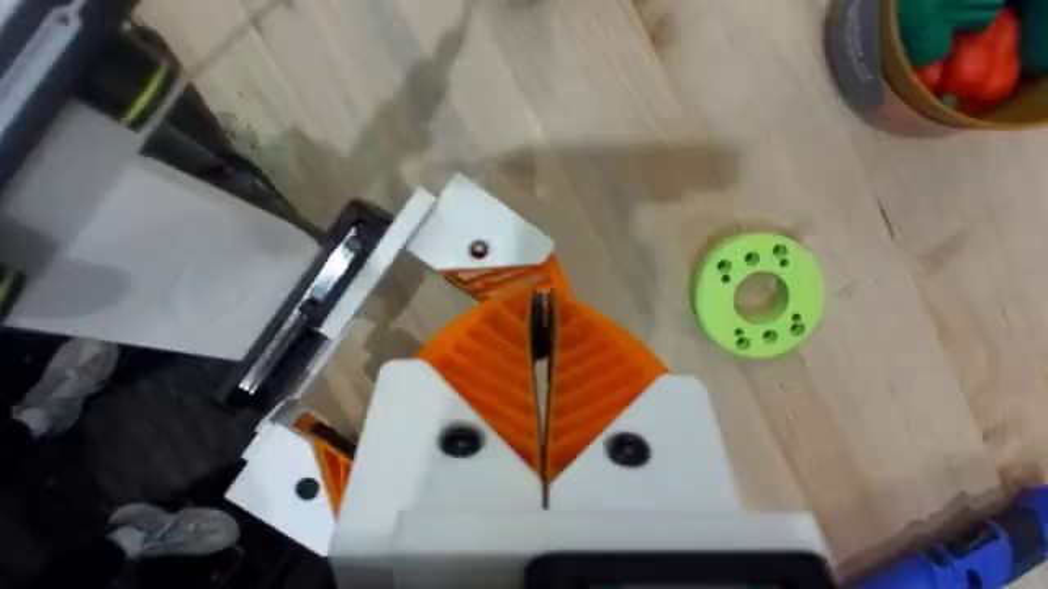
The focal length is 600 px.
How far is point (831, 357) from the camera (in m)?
0.44
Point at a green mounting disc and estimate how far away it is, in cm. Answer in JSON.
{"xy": [758, 328], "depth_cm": 41.7}
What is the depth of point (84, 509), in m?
1.50
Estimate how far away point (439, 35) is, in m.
0.40
